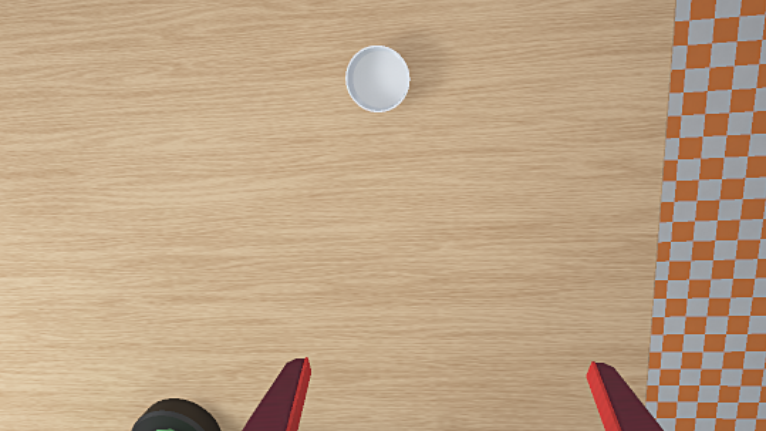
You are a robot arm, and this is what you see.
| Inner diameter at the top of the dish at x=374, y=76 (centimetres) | 5 |
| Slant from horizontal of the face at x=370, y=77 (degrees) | 0 |
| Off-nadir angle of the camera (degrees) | 20 |
